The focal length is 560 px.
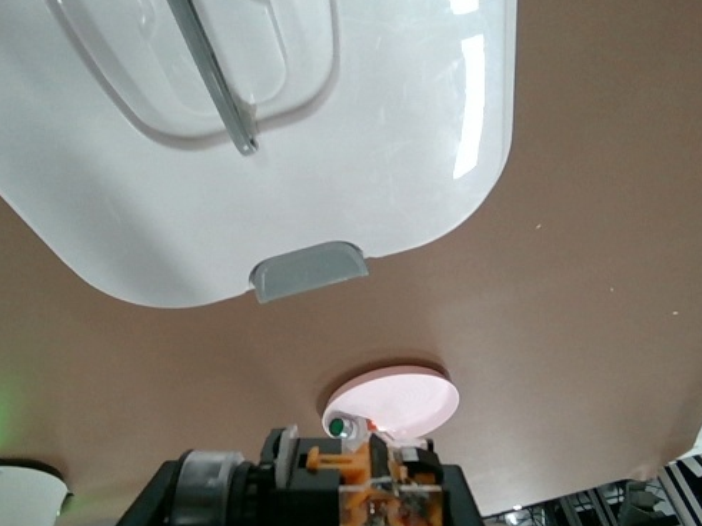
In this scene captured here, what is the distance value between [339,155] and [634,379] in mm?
717

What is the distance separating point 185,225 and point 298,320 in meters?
0.317

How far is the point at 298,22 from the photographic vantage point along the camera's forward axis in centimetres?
21.2

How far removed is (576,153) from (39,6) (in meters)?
0.412

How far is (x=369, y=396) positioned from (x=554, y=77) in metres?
0.421

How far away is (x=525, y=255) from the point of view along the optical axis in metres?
0.560

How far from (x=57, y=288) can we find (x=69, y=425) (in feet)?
0.799

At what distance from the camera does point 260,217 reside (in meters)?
0.273

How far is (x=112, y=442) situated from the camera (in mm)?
687

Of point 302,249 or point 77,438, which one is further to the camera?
point 77,438

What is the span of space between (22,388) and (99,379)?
80 mm

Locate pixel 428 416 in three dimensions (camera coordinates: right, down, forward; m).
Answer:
(0.105, 0.211, 0.748)

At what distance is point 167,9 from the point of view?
20.1 cm

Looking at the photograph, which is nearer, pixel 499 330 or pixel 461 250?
pixel 461 250

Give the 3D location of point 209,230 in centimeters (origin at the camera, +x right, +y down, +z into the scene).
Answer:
(-7.0, -1.6, 27.3)

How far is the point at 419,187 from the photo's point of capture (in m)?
0.276

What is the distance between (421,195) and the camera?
0.279 meters

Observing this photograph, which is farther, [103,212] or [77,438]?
[77,438]

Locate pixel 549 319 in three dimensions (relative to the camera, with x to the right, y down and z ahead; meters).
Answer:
(0.233, 0.067, 0.648)

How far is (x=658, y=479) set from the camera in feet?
3.630

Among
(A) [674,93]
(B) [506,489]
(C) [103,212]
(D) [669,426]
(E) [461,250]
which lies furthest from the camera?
(B) [506,489]

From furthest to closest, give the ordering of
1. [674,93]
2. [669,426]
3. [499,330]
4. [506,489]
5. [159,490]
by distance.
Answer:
1. [506,489]
2. [669,426]
3. [499,330]
4. [674,93]
5. [159,490]

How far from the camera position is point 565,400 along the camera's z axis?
0.809 m
